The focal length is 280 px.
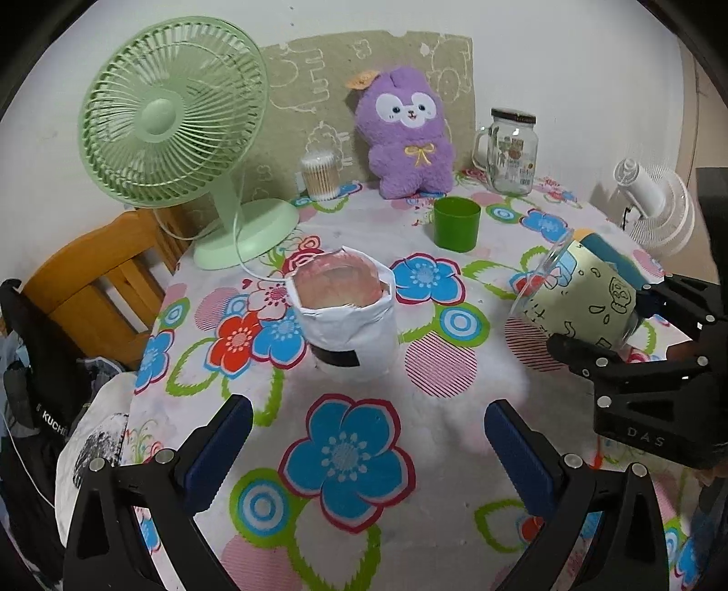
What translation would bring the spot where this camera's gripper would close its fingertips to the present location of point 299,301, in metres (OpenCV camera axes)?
(-0.038, -0.044, 0.027)

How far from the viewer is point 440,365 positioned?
20.0 centimetres

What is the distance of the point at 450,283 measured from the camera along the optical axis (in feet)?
0.845

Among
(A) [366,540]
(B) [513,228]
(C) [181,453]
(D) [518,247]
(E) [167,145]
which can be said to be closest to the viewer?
(C) [181,453]

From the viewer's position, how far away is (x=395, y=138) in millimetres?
335

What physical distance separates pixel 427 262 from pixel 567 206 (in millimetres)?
316

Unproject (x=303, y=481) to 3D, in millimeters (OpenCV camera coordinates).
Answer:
(-41, 105, 154)

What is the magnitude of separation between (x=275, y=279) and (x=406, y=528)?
263mm

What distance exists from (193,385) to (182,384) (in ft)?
0.049

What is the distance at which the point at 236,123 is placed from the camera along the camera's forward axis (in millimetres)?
205

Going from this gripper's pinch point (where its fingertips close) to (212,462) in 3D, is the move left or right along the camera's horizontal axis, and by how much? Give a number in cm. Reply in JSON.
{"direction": "left", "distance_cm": 4.9}

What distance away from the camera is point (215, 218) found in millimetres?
431

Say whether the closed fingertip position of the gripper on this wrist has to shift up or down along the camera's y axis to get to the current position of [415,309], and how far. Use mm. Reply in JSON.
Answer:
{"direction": "up", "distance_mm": 42}

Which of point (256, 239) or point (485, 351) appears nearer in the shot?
point (485, 351)

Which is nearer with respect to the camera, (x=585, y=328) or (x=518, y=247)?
(x=585, y=328)

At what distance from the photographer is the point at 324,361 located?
7.41 inches

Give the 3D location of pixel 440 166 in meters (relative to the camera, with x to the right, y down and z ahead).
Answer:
(0.109, -0.223, 0.360)

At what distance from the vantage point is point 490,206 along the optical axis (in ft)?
1.176

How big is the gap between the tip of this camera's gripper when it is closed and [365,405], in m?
0.063

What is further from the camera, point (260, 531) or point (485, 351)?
point (485, 351)

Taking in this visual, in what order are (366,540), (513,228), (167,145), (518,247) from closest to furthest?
(366,540), (167,145), (518,247), (513,228)

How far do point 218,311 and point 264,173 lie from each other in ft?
0.904

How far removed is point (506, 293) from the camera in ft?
0.784

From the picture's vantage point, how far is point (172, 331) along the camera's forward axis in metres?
0.266

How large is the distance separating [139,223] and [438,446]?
1.774 ft

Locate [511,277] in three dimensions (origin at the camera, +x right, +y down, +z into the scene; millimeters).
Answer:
(145, -40, 253)

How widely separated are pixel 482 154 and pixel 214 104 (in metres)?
0.447
